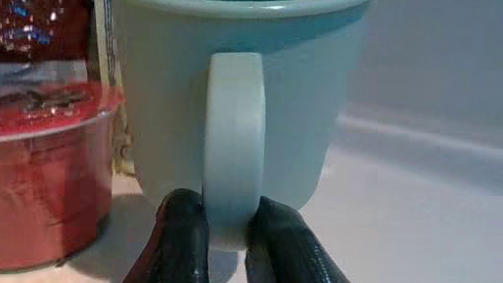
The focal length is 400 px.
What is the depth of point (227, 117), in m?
0.087
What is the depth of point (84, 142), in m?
0.211
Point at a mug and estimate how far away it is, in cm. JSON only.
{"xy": [239, 42], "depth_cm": 10.2}
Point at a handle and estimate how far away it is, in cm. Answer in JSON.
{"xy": [236, 99], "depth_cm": 8.9}
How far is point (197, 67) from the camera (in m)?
0.109
